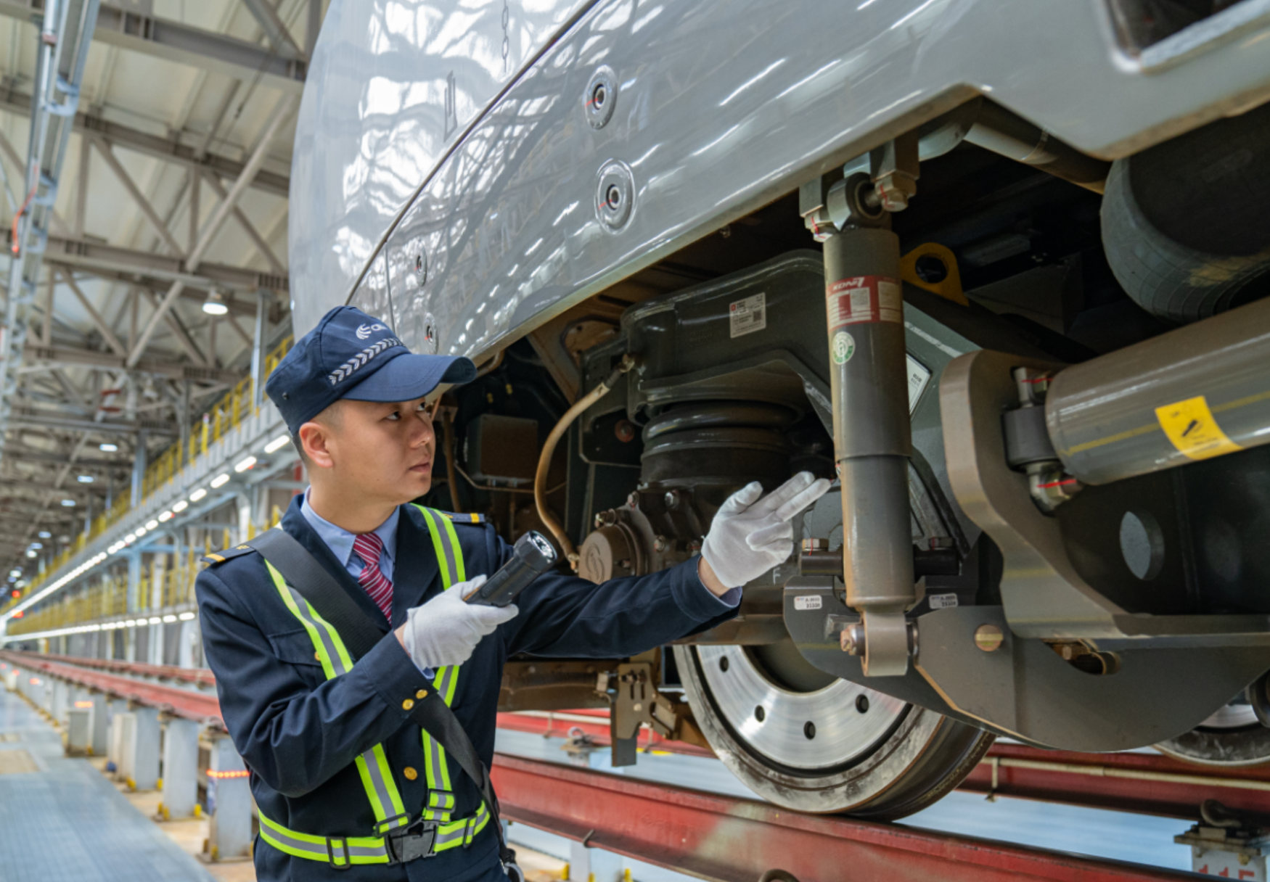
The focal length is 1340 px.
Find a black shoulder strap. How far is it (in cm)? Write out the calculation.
Pixel: (363, 643)
Edges: (269, 532), (513, 862)
Apparent size = √((513 - 269)² + (862 - 532)²) = 410 px
True size ≈ 53.6 cm
Depth = focal length × true size / apparent size = 1340 × 53.6 / 410 = 175.2 cm
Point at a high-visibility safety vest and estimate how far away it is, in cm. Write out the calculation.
Pixel: (375, 754)
Edges: (375, 863), (418, 505)
Apparent size = √((418 - 375)² + (863 - 505)²) = 361 px
True size ≈ 46.5 cm
Depth = focal length × true size / apparent size = 1340 × 46.5 / 361 = 172.6 cm
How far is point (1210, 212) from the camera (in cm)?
143.6
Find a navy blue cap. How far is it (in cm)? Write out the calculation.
Pixel: (355, 367)
Edges: (267, 380), (470, 360)
Apparent size = √((470 - 267)² + (380 - 360)²) = 204 px
True size ≈ 27.4 cm
Depth = focal length × true size / apparent size = 1340 × 27.4 / 204 = 180.0 cm
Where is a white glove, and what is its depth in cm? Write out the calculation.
Pixel: (757, 528)
Edges: (714, 570), (822, 477)
Apparent size = √((822 - 714)² + (570 - 477)²) = 143 px
True size ≈ 18.6 cm
Depth = focal length × true size / apparent size = 1340 × 18.6 / 143 = 174.3 cm
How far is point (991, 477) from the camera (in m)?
1.463
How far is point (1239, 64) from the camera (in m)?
1.146
